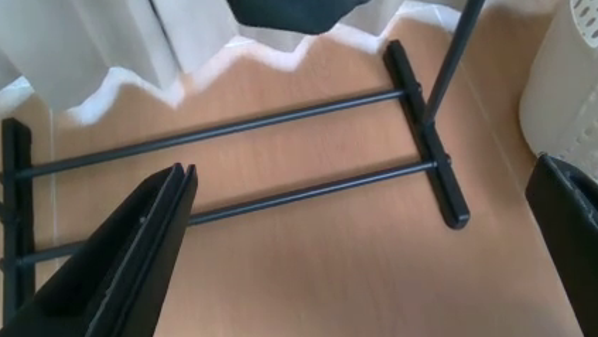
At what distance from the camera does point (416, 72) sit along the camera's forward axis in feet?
3.075

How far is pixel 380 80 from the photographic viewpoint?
3.064ft

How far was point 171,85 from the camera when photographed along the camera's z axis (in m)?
0.929

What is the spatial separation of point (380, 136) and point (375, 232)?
0.192 metres

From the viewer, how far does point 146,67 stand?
2.855 ft

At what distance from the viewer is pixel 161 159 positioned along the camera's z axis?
871mm

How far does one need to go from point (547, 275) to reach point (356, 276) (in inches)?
12.54

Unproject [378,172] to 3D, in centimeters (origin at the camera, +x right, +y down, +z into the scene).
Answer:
(14.2, 0.6, 82.2)

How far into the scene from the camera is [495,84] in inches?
36.19

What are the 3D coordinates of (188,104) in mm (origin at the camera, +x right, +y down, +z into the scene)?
(-215, -125, 924)

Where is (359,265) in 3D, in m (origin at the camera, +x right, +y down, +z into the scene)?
(0.101, 0.161, 0.757)

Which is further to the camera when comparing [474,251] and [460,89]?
[460,89]

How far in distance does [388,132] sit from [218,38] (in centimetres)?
37.2

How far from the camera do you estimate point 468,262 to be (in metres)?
0.748

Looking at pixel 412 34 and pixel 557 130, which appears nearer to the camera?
pixel 557 130

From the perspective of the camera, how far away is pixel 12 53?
0.752 meters

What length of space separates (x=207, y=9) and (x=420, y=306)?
2.062 ft

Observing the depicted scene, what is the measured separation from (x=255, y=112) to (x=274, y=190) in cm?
17.3

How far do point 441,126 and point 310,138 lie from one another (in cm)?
25.3

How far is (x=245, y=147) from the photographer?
87.2cm
